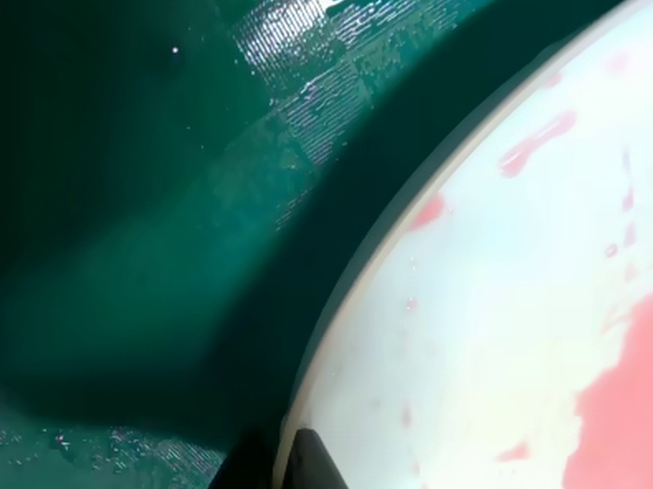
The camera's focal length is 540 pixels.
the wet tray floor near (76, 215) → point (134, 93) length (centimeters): 2.0
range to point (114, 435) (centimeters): 9.0
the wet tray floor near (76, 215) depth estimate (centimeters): 7.6
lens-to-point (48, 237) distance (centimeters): 7.6
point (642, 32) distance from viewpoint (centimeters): 9.0
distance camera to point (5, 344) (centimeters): 7.9
